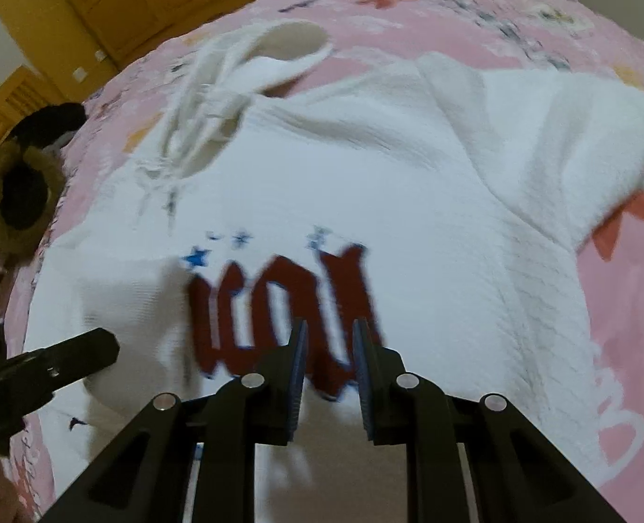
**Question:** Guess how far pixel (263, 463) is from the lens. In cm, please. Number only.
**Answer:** 14.7

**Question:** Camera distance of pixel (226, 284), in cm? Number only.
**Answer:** 20.6

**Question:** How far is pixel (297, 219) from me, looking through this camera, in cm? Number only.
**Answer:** 21.1

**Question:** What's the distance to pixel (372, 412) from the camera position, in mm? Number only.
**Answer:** 72

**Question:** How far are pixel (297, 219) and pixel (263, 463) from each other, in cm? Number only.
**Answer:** 17.0

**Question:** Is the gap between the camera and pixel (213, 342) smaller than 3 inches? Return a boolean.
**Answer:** false

